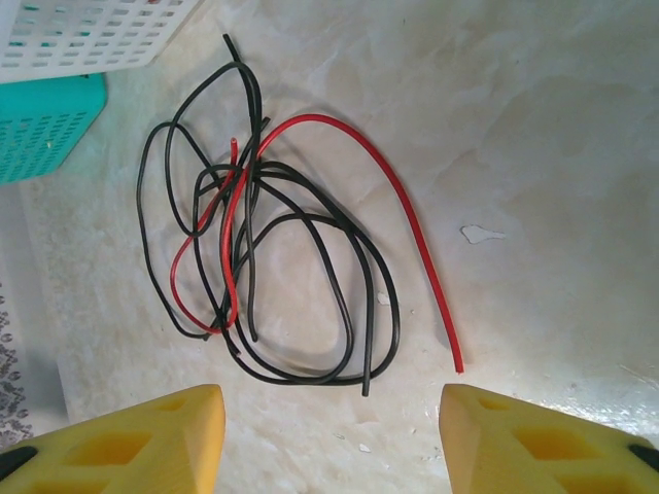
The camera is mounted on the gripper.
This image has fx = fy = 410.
Query: Measuring sideways from the white basket @ (60, 38), which edge of the frame, left or right, could a ruler reach only in the longest distance?
a. right
b. left
Result: a
Query: Does the white basket @ (60, 38) appear somewhere other than right of the photo's centre?
a. no
b. yes
Result: b
